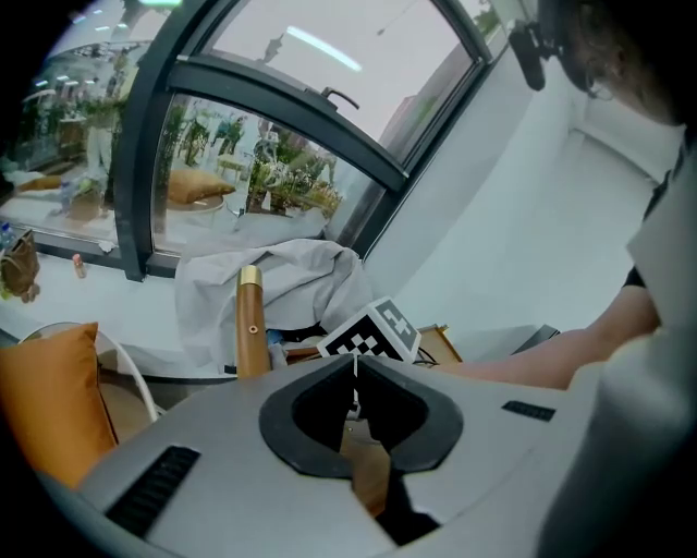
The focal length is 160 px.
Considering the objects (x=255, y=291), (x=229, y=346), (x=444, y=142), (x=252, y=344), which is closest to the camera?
(x=252, y=344)

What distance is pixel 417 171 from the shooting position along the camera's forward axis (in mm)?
568

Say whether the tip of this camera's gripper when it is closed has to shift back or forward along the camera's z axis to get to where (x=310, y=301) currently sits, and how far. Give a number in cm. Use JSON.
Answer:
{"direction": "forward", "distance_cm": 39.0}

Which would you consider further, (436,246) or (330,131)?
(436,246)

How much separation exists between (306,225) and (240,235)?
31.4cm

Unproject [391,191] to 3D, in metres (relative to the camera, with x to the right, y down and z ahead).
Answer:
(0.174, -0.372, 0.657)

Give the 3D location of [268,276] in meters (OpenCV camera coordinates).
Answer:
(-0.261, -0.002, 0.487)

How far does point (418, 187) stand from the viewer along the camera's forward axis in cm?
58.7

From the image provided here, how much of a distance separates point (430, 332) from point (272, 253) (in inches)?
25.39

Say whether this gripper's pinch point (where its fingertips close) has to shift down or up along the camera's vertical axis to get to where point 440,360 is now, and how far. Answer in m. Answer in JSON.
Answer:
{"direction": "down", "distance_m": 0.224}

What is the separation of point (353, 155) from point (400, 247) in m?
0.38

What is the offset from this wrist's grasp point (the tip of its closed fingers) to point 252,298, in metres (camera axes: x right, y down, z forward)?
(-0.105, -0.033, 0.037)

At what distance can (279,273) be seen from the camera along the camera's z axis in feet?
1.67

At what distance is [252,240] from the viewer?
2.111ft

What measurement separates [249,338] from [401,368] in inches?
4.69

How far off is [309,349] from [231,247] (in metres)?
0.58

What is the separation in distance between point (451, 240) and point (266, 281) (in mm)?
630

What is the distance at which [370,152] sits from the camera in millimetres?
474

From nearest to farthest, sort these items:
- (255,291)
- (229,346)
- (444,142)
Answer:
(255,291) < (229,346) < (444,142)

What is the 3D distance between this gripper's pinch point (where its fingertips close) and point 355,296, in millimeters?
442

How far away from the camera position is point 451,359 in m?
0.51

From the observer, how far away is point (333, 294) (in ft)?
1.79

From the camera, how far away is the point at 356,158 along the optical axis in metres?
0.48

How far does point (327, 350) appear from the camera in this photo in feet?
0.47

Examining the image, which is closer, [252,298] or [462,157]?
[252,298]

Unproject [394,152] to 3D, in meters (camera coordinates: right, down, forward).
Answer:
(0.171, -0.494, 0.548)
